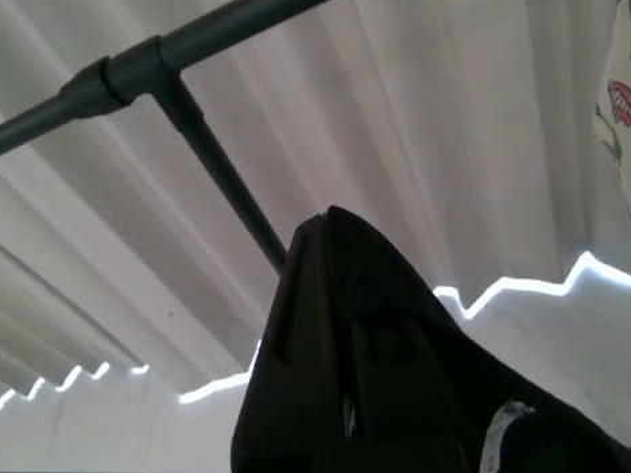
<question>Pixel 155,400 or pixel 437,182: which one is farther away from the camera?</question>
<answer>Pixel 155,400</answer>
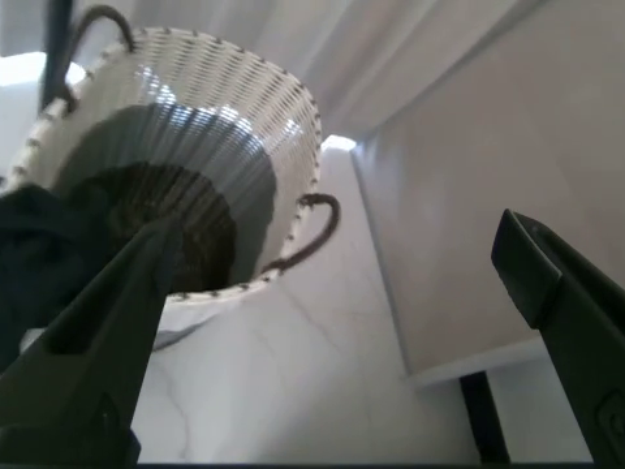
<question>Pixel 438,74 or pixel 119,102: which one is farther away from the camera?</question>
<answer>Pixel 438,74</answer>
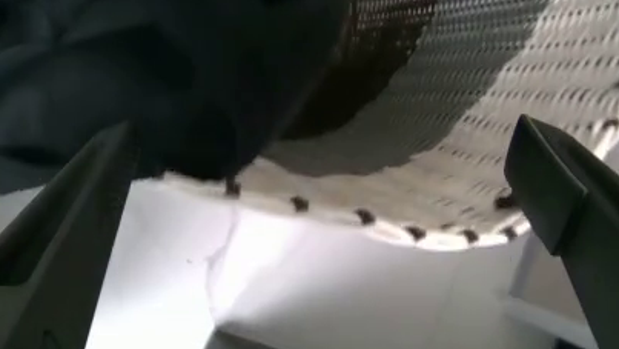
<question>Pixel 501,69 or pixel 366,19: which one is farther away from the camera?</question>
<answer>Pixel 366,19</answer>
